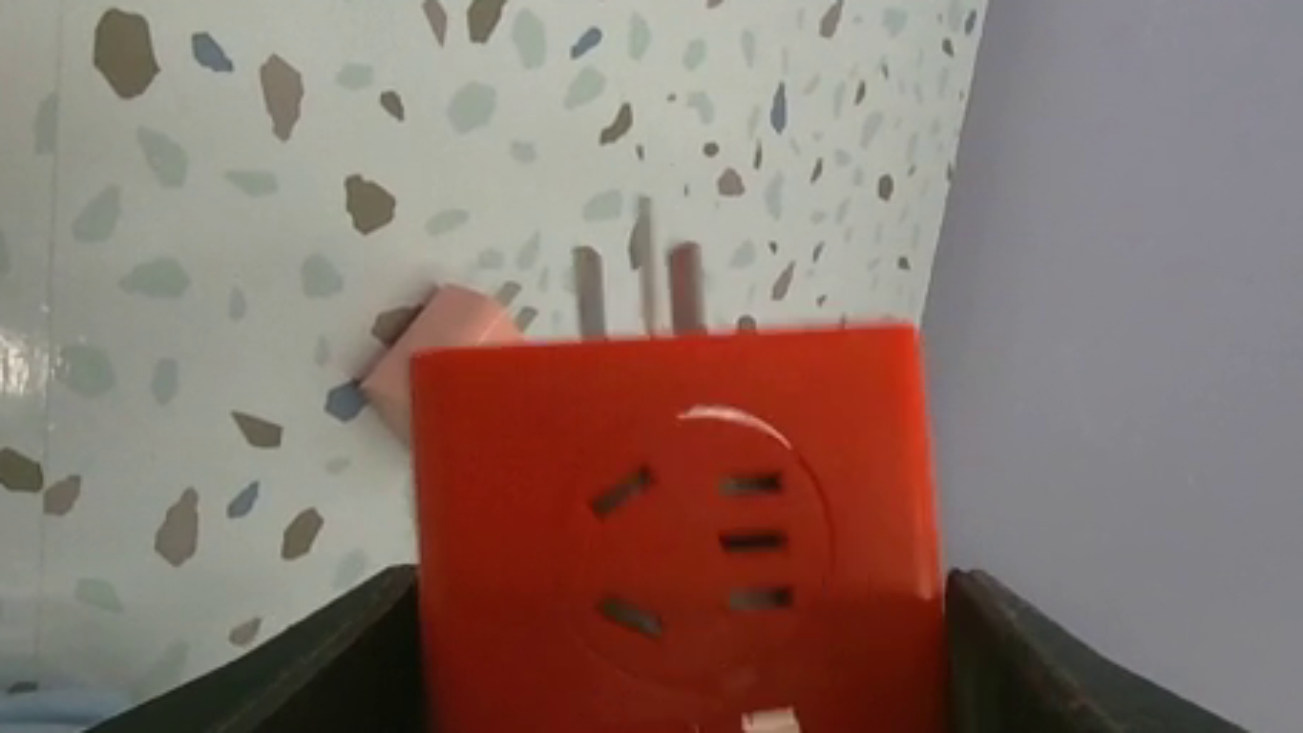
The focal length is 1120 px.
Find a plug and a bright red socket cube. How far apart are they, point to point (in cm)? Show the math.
Plug: pixel (451, 365), depth ≈ 12.5 cm
Bright red socket cube: pixel (677, 596), depth ≈ 12.5 cm
Gap in the image plane ≈ 3.6 cm
Depth gap = 12.5 - 12.5 = 0.0 cm
Straight-line distance = sqrt(gap in the image plane^2 + depth gap^2) = sqrt(3.6^2 + 0.0^2) = 3.6 cm
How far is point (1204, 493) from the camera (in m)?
0.642
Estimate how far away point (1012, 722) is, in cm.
10.5
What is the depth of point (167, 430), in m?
0.280
